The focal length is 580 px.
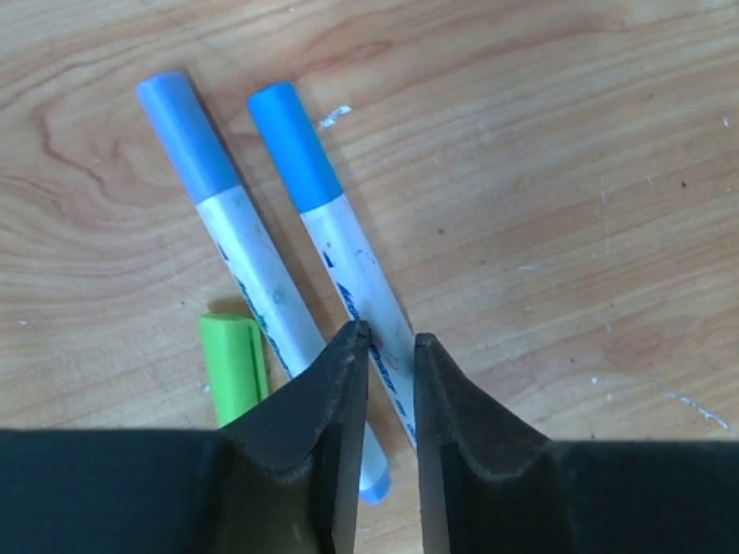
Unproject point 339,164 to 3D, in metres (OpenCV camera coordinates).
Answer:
(-0.008, -0.029, 0.150)

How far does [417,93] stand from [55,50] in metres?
0.09

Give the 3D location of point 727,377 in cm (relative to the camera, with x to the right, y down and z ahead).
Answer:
(10.9, 3.1, 17.1)

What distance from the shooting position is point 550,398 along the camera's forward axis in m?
0.17

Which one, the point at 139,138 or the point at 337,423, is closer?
the point at 337,423

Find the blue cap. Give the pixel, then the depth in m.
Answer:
(291, 130), 0.139 m

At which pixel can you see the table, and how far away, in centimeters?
(620,204), 15.8 centimeters

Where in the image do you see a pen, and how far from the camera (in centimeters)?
(346, 256), 14.8 centimeters

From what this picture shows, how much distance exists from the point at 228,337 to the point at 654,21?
0.14m

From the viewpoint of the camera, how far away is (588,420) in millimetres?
170

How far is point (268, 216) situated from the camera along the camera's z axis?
151 mm

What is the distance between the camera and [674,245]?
0.16 meters

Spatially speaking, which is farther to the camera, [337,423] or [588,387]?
[588,387]

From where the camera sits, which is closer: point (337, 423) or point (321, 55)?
point (337, 423)

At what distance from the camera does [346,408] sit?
0.09m

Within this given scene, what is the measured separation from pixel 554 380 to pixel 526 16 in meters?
0.10

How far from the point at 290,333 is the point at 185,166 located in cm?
4.8

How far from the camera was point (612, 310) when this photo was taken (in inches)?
6.44

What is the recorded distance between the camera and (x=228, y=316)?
0.15 meters

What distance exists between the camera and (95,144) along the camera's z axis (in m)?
0.14
